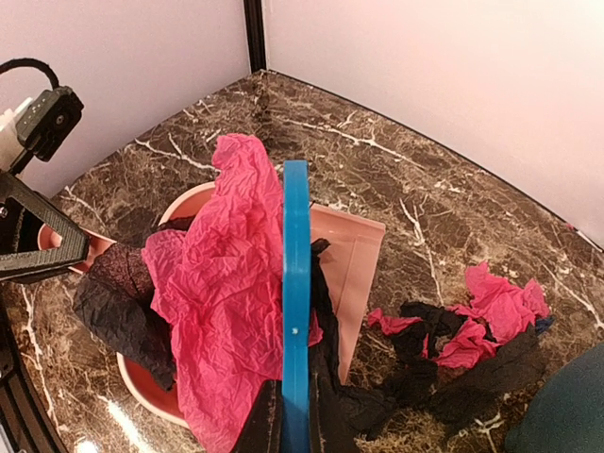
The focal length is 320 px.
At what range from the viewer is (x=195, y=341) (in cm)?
12.3

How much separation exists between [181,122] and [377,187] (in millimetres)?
388

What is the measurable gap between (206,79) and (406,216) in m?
0.538

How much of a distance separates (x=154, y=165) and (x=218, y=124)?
0.144 metres

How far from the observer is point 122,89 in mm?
522

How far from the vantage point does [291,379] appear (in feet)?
0.275

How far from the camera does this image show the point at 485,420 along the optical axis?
0.257 m

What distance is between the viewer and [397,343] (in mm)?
303

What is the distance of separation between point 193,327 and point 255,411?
0.061 meters

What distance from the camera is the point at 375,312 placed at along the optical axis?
0.328 meters

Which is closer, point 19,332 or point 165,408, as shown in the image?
point 165,408

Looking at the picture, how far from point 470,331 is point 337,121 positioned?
16.50 inches

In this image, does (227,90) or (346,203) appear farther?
(227,90)

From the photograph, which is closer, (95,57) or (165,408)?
(165,408)

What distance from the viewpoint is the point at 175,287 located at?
0.130m

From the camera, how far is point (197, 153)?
518 millimetres

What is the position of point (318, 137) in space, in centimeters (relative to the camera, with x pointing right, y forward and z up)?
(4.3, 53.5, 15.3)

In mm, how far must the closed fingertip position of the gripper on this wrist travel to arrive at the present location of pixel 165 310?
66

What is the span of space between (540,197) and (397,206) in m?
0.292

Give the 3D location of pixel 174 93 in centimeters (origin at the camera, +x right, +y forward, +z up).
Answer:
(-25.6, 62.5, 28.7)

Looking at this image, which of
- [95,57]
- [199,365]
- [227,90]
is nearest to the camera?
[199,365]

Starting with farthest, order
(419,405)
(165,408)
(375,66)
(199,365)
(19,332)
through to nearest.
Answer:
(375,66)
(19,332)
(419,405)
(165,408)
(199,365)

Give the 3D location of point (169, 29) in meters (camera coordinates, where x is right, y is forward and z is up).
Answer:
(-0.244, 0.524, 0.389)

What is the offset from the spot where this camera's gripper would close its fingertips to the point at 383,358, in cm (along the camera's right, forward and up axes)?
(9.4, 21.8, -8.5)

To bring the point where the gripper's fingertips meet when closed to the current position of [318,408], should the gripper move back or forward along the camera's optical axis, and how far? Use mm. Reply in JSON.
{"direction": "back", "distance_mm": 20}

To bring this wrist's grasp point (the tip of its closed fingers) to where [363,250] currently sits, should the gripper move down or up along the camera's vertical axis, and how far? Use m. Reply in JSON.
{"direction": "up", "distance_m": 0.038}

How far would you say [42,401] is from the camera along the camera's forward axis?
0.874 feet
